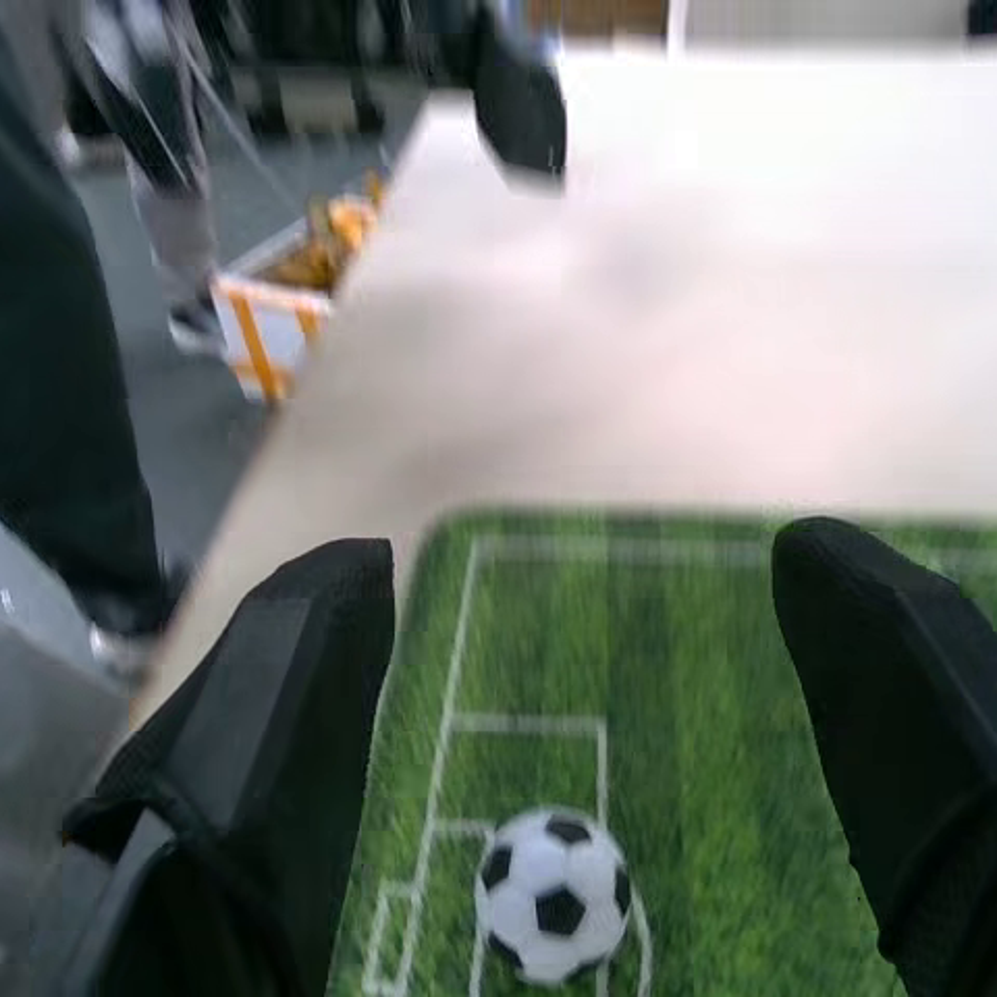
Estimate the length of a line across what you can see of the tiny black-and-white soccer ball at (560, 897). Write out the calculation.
Actual size ≈ 2.6 cm
Edge pixels: (476, 897), (630, 897)
Apparent size = 630 - 476 = 154 px
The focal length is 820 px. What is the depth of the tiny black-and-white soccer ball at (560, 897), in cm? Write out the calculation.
Depth = focal length × actual size / apparent size = 820 × 2.6 / 154 = 13.8 cm
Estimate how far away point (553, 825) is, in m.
0.147
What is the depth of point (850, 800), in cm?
8.0
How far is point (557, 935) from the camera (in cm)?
13.3
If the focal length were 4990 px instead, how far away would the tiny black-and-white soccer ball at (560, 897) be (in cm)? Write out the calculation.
Depth = focal length × actual size / apparent size = 4990 × 2.6 / 154 = 84.2 cm
